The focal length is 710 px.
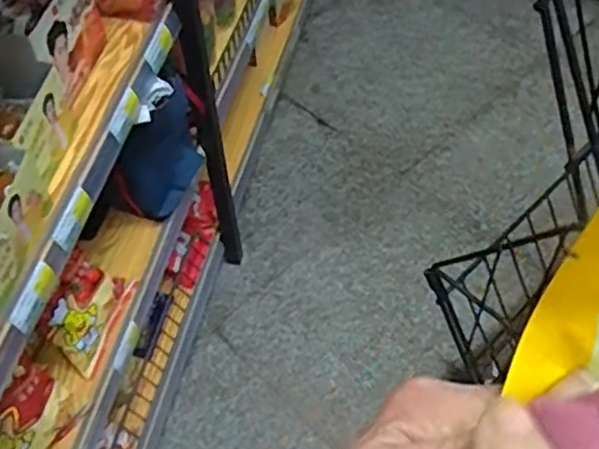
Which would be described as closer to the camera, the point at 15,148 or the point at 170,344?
the point at 15,148

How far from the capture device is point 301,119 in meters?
1.956

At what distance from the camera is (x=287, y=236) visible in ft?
5.428

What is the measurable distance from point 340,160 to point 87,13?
0.958 m

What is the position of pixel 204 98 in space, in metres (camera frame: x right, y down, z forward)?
(-0.165, -0.219, 1.223)

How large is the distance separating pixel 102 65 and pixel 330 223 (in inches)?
31.76

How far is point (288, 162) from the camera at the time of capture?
180.9cm

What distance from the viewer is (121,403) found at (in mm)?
1255

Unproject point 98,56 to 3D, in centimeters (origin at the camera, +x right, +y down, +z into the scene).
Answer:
(-28.0, -23.4, 97.8)

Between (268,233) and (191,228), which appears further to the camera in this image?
(268,233)

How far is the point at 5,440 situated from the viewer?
89.0cm

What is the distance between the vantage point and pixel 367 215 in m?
1.654

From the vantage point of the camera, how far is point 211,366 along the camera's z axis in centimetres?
144.3

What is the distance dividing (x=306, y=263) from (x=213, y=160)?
379 millimetres

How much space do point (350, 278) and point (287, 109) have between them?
0.618m

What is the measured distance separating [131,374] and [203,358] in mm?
198

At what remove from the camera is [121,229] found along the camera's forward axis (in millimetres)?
1188

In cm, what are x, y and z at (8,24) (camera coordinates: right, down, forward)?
(-36.6, -25.2, 88.0)

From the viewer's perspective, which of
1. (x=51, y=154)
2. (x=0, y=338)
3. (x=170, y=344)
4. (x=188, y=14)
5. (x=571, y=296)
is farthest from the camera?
(x=170, y=344)

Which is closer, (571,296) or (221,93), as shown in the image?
(571,296)

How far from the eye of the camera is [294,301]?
4.989ft

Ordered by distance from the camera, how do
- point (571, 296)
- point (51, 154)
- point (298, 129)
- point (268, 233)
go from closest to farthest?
point (571, 296) < point (51, 154) < point (268, 233) < point (298, 129)

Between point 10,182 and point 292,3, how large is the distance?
1.378 m
